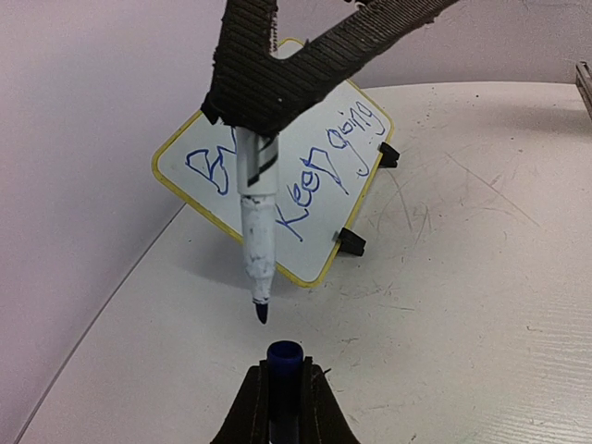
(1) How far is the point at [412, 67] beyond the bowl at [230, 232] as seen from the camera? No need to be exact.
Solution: I can't answer that: there isn't a bowl in the photo.
(2) Give the 3D distance separating the white marker at [254, 231] and the point at [436, 424]. No need to be exact.
Solution: Roughly 24 cm.
(3) Is the blue cap less than 5 cm out from the lens? Return a boolean.
Solution: false
(4) What's the depth to the point at [513, 104]? No need to be exact.
Solution: 41 cm from the camera.
(5) From the camera, how far is the point at [493, 215]? No need to be exact.
Solution: The depth is 30 cm.
